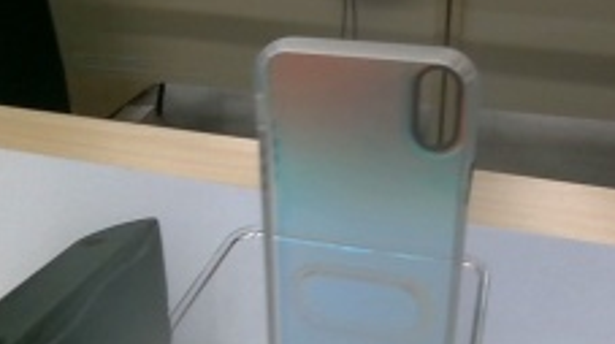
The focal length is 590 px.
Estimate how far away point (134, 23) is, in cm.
154.5
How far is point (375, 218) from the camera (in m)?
0.215
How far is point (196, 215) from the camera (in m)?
0.366
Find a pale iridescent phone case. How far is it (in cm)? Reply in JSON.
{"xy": [364, 104], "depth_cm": 19.4}
